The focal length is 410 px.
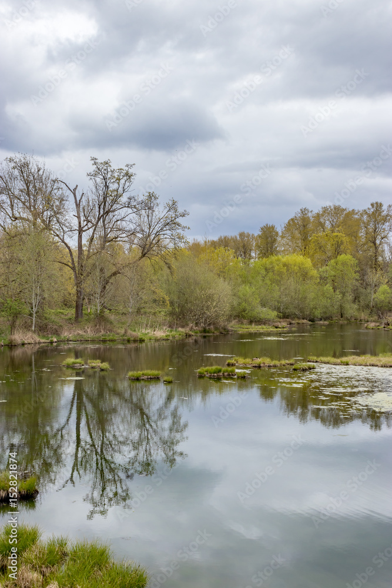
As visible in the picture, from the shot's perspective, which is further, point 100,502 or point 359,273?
point 359,273

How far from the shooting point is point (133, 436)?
9.49 metres

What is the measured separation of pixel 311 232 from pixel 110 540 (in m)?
61.6

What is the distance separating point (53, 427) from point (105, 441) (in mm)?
1645

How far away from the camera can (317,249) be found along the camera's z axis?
5994 centimetres

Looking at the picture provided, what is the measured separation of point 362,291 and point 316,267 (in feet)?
28.6

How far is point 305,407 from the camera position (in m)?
11.7

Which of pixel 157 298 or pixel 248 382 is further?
pixel 157 298

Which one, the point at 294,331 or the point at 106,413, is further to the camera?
the point at 294,331

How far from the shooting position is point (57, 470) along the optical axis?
7430mm

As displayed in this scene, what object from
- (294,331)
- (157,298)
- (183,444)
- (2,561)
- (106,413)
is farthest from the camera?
(294,331)

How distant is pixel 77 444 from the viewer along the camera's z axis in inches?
349

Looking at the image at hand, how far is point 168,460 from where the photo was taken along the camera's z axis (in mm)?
8078

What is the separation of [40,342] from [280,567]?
2606 cm

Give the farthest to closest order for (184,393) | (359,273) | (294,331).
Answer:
(359,273) > (294,331) > (184,393)

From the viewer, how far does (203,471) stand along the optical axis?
24.7 feet

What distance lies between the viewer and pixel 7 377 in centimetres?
1572

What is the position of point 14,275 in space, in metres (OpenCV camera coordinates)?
(-12.38, -1.26, 27.80)

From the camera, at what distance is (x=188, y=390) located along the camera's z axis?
1416 centimetres

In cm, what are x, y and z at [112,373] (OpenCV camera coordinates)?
(-352, 334, 1722)

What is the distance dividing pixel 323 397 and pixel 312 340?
19544mm

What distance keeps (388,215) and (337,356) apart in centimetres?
3955

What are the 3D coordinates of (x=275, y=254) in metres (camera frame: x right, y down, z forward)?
(12.34, -6.13, 62.97)
